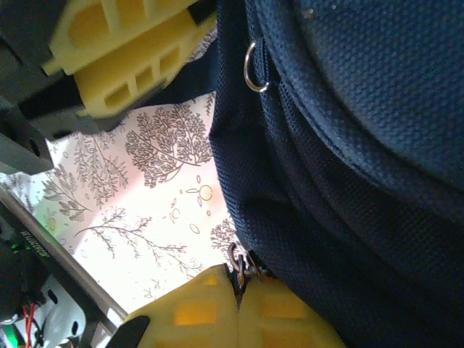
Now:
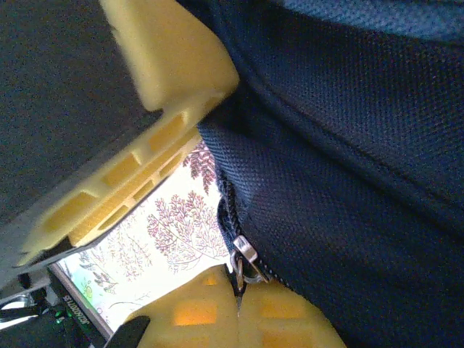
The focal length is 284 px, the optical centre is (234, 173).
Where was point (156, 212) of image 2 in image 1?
[137, 128]
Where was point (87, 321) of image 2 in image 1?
[47, 255]
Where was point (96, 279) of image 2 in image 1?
[61, 209]
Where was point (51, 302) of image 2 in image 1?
[7, 237]
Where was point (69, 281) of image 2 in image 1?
[29, 216]
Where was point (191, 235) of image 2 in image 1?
[173, 145]
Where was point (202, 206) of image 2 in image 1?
[188, 115]
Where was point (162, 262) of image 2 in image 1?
[139, 177]
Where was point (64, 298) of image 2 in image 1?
[22, 233]
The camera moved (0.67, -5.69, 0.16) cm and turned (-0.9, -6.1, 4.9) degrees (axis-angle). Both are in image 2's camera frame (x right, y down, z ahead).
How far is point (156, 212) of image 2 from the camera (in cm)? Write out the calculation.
In image 1: (137, 128)
Lens distortion: small
Without the rotation = (137, 128) rotated by (0.9, 6.1, -4.9) degrees = (166, 132)
Disparity in y = 132 − 212 = -80 px
Pixels from centre = 132 − 173 = -41 px
Depth = (focal length × move down − pixels from centre × move ahead) / disparity = (284 × (-5.69) − (-41) × 0.16) / (-80) = (-1615.96 − (-6.56)) / (-80) = -1609.4 / (-80) = 20.1 cm
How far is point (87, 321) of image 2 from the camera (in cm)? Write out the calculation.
In image 1: (47, 255)
Lens distortion: small
Without the rotation = (47, 255) rotated by (0.9, 6.1, -4.9) degrees = (95, 259)
Disparity in y = 259 − 321 = -62 px
Pixels from centre = 259 − 173 = 86 px
Depth = (focal length × move down − pixels from centre × move ahead) / disparity = (284 × (-5.69) − 86 × 0.16) / (-62) = (-1615.96 − 13.76) / (-62) = -1629.72 / (-62) = 26.3 cm
